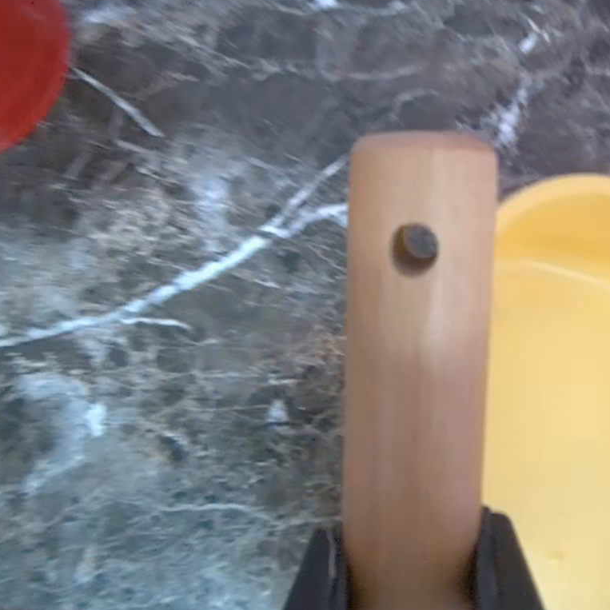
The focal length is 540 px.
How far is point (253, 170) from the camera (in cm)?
22.4
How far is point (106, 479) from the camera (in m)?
0.201
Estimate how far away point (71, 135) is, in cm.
21.7
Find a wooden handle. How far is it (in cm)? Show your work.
Pixel: (420, 178)
Edge pixels: (346, 413), (484, 416)
Size in pixels = sqrt((484 - 346)^2 + (416 - 413)^2) = 138 px
True size: about 2.1 cm
Depth = focal length * true size / size in pixels = 540 * 2.1 / 138 = 8.2 cm
